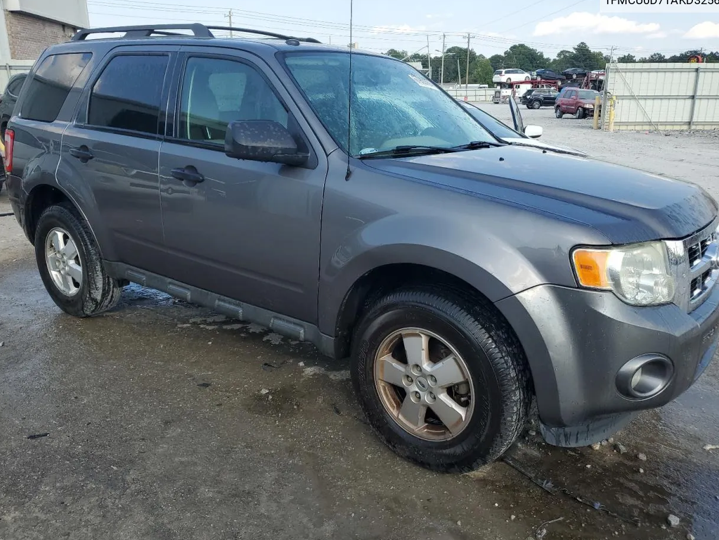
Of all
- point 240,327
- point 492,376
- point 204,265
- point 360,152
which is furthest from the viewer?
point 240,327

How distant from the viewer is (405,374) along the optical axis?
2.83 metres

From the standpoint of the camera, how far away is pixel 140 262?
13.2 ft

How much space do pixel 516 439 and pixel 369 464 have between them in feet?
2.32

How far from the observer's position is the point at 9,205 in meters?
8.96

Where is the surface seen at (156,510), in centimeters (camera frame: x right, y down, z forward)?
(-83, 99, 258)

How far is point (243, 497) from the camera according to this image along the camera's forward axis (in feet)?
8.74

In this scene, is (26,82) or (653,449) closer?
(653,449)

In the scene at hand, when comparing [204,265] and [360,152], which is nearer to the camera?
[360,152]

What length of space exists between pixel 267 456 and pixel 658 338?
70.2 inches

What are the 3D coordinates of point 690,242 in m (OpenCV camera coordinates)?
(1.34, -0.11, 2.52)

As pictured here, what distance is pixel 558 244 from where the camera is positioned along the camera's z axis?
7.60 feet

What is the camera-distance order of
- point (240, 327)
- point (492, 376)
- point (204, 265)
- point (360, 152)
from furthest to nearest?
1. point (240, 327)
2. point (204, 265)
3. point (360, 152)
4. point (492, 376)

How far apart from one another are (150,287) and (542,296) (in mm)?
2678

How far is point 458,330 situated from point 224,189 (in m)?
1.51

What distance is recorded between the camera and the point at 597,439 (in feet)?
8.62

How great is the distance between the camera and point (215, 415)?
3.34 m

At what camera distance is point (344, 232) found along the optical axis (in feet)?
9.38

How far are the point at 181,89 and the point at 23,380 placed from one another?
1963 mm

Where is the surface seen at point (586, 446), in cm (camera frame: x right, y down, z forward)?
(107, 83, 295)

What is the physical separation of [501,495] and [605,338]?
0.87 m

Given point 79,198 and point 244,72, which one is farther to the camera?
point 79,198

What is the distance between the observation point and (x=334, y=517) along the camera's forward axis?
2.54 meters
